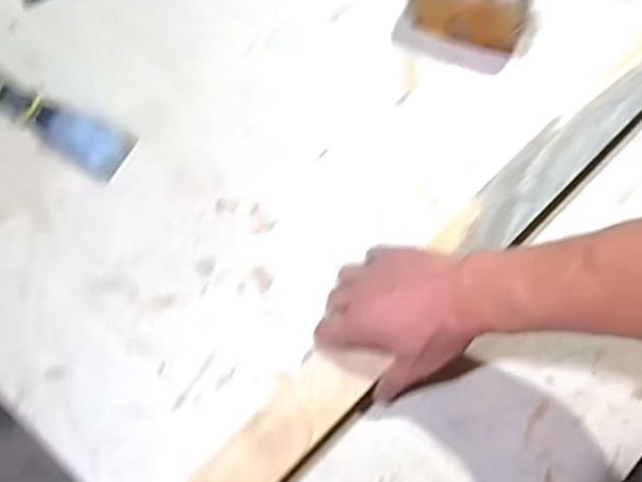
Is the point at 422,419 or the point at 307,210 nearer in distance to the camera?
the point at 422,419

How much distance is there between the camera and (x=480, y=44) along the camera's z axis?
1.780 feet

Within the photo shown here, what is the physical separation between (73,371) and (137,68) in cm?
28.9

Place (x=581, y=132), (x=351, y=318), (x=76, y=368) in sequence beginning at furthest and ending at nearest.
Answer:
(x=76, y=368), (x=581, y=132), (x=351, y=318)

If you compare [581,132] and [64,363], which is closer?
[581,132]

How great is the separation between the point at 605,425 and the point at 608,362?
54 mm

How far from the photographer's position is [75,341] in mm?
541

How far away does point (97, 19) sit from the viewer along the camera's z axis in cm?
61.6

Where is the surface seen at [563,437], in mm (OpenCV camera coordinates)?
(204, 166, 458)

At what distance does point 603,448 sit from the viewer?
450 millimetres

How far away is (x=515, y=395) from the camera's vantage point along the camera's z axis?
473 millimetres

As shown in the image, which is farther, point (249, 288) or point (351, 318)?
point (249, 288)

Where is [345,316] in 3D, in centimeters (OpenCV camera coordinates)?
(2.1, 5.8, 44.2)

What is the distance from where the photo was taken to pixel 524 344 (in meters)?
0.479

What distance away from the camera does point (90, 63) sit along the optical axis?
0.601 metres

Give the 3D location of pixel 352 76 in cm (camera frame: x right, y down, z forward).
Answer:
(3.4, -15.7, 56.0)

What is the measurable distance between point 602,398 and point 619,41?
0.324m

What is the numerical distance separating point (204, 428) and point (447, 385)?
20.9cm

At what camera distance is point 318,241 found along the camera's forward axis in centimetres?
53.0

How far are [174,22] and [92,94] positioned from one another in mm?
106

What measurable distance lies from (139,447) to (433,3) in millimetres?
467

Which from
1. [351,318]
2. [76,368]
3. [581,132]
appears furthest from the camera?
[76,368]

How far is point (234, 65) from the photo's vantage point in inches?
23.15
